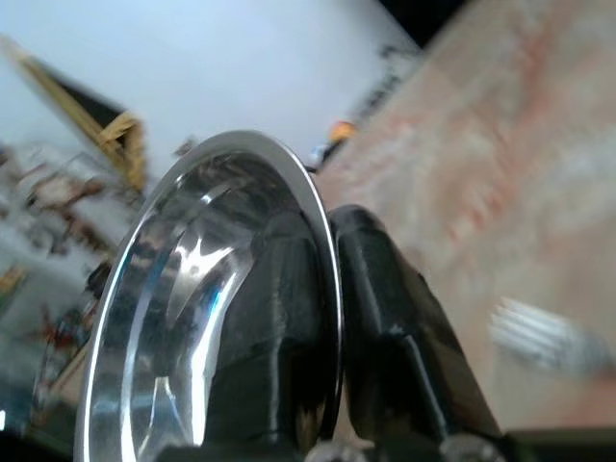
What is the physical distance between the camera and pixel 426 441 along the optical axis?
6.1cm

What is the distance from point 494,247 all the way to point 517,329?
0.09 m

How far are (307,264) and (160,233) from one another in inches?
4.99

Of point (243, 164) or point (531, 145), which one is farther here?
point (531, 145)

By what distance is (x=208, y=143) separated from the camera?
0.15m

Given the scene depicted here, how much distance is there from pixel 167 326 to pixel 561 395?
19.2 centimetres

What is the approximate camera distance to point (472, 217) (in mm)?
351

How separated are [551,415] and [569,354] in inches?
1.27

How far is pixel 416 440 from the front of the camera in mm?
61

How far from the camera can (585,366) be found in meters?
0.19

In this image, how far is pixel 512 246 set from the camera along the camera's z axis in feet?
0.96

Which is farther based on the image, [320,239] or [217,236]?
[217,236]

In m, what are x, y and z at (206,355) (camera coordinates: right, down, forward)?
(-0.046, 0.054, 0.174)

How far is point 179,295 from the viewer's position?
18.1cm

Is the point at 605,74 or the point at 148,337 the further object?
the point at 605,74

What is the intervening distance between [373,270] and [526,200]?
289 mm

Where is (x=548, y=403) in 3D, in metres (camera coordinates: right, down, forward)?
(0.119, 0.084, 0.193)

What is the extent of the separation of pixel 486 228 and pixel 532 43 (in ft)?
0.92

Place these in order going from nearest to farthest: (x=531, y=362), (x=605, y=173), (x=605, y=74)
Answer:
(x=531, y=362)
(x=605, y=173)
(x=605, y=74)

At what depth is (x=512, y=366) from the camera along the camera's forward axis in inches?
8.76

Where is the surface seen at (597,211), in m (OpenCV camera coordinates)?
(0.186, -0.015, 0.250)

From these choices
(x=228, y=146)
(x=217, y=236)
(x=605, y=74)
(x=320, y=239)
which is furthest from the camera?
(x=605, y=74)

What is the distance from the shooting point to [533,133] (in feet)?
1.14
